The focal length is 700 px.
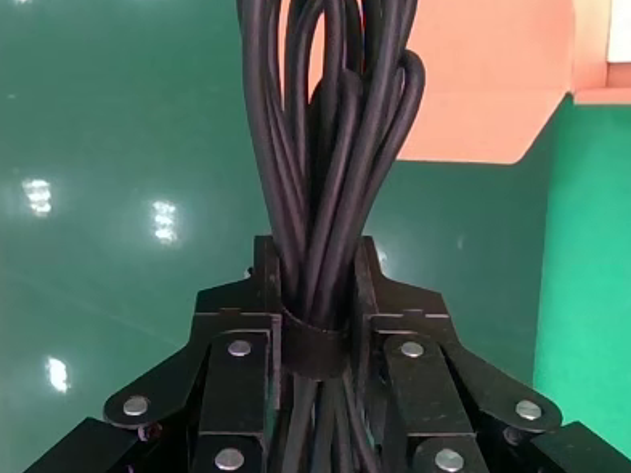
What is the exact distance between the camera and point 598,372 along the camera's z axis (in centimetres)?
48.7

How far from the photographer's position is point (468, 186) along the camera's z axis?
1.694 ft

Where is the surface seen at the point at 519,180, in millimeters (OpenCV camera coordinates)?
(140, -39, 490)

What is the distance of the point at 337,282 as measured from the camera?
0.15m

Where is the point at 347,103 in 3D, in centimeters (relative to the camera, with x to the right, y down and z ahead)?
(0.6, -2.7, 14.3)

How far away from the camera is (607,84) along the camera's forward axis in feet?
1.44

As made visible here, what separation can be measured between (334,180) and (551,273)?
38.4 centimetres

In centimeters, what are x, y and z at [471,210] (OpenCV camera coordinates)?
(11.3, -1.9, 52.0)

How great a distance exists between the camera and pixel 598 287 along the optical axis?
0.47m

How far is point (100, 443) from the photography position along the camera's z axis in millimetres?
99

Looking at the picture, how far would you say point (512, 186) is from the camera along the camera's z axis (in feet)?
1.62

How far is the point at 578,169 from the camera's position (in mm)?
466

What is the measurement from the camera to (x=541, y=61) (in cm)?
43.5

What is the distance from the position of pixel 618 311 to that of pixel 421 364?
39.5 centimetres
